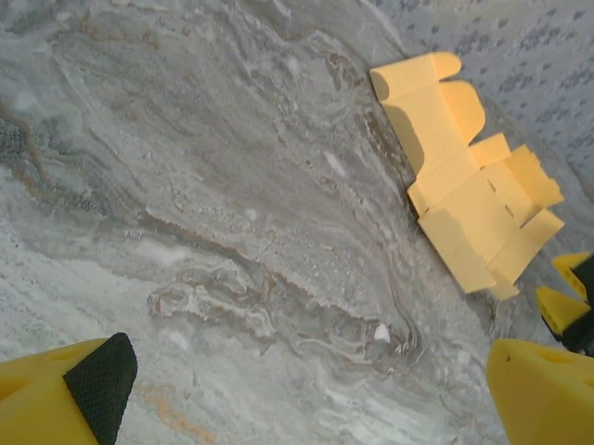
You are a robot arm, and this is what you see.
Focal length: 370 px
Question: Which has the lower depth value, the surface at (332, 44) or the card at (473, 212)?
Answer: the surface at (332, 44)

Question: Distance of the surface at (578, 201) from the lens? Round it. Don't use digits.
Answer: seventy centimetres

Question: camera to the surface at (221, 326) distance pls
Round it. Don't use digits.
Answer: twenty-eight centimetres

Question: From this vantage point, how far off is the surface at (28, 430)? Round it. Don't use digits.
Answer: six centimetres

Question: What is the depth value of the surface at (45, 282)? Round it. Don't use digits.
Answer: twenty-three centimetres

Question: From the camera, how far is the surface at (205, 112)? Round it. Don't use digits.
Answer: thirty-one centimetres

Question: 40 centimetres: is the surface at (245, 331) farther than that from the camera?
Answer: no

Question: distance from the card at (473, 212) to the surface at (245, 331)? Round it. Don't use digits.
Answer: thirty-five centimetres

